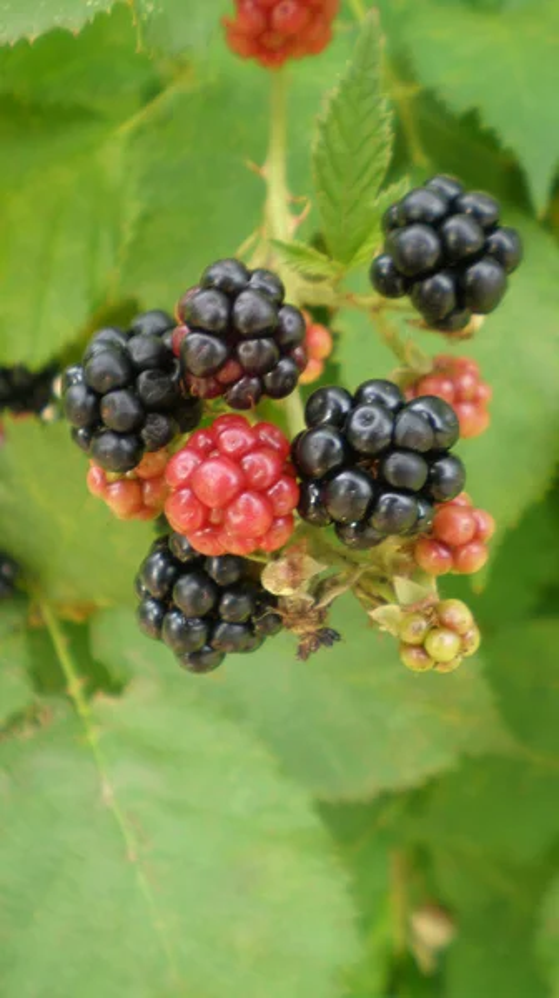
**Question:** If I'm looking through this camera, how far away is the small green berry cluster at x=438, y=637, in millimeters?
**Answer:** 166 mm.

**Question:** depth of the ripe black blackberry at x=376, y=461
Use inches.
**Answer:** Somewhere near 6.6 in.

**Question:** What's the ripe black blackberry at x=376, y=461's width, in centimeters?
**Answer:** About 1.9 cm.

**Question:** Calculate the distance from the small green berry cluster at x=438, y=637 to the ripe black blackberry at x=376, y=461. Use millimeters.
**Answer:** It's about 23 mm.

